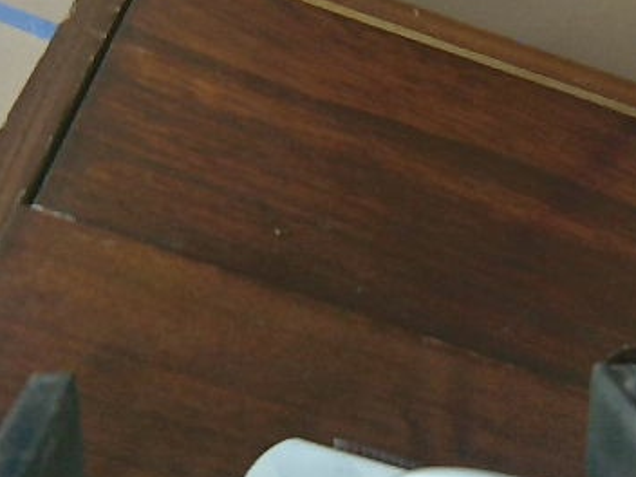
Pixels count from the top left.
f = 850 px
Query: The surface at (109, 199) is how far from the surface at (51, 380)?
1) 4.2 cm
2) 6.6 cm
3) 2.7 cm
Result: 2
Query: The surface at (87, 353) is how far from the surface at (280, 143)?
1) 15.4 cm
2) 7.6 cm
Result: 2
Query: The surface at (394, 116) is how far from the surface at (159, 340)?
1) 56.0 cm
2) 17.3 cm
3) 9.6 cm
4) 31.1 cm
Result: 3
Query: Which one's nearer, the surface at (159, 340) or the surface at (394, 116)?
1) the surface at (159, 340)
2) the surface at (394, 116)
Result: 1
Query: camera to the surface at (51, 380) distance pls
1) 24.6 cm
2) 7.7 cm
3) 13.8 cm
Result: 3
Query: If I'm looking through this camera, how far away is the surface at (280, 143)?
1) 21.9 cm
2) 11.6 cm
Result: 1
